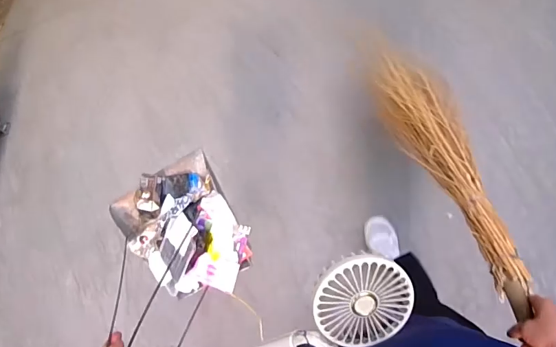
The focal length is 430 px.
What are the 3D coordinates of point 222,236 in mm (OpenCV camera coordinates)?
(-121, 135, 896)

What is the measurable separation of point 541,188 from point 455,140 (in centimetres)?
64.9

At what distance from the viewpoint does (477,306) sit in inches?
47.83

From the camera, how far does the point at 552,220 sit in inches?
47.30

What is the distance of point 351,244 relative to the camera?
54.64 inches

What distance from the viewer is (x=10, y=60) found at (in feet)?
7.389

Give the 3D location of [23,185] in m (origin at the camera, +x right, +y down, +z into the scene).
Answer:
(-1.324, 0.092, 1.904)

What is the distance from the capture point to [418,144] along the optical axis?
94.3 centimetres

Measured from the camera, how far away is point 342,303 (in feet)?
1.143

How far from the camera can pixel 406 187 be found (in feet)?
4.282

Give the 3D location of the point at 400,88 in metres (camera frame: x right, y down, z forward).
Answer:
(0.307, -0.214, 1.029)

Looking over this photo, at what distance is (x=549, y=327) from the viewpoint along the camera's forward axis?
1.471 ft

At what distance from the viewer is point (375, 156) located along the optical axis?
1.382 meters
